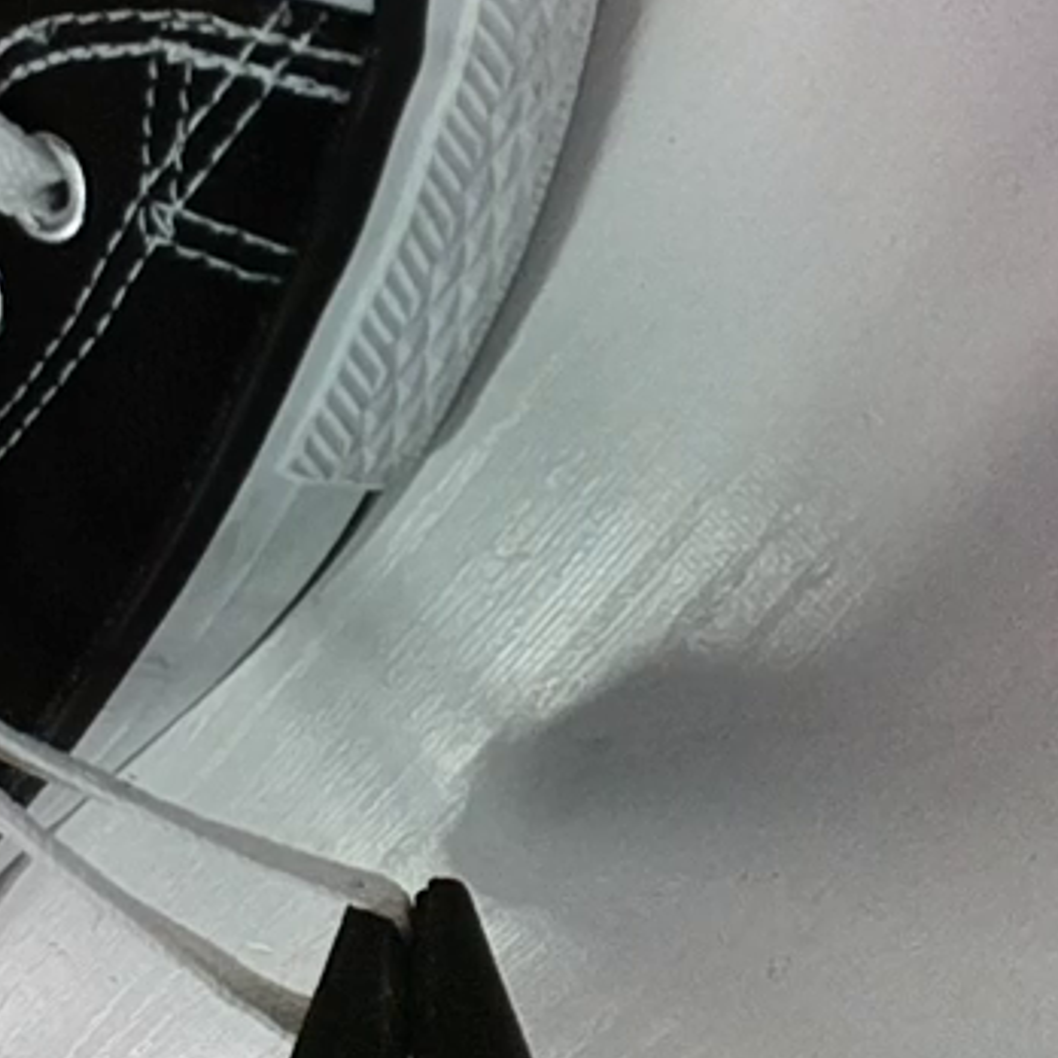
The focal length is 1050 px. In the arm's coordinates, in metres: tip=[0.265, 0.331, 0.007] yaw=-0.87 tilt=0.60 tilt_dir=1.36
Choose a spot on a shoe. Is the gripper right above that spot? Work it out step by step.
Shoe: at (156, 126)
Spot straight below the gripper: (481, 861)
Gap right in the picture ≈ -0.013 m
Gap up in the picture ≈ 0.071 m
Picture right, in the arm's axes = (cos(yaw), sin(yaw)) = (cos(-0.87), sin(-0.87)) = (0.645, -0.764)
Picture up, in the arm's axes = (-sin(yaw), cos(yaw)) = (0.764, 0.645)
Move = gap right × picture right + gap up × picture up = -0.013 × (0.645, -0.764) + 0.071 × (0.764, 0.645) = (0.046, 0.056) m
Goal = tip + move = (0.265, 0.331) + (0.046, 0.056) = (0.311, 0.387) m
Distance to move = √(0.046² + 0.056²) = 0.072 m
Lined up (within 0.02 m)? 0.072 ≥ 0.02, so no
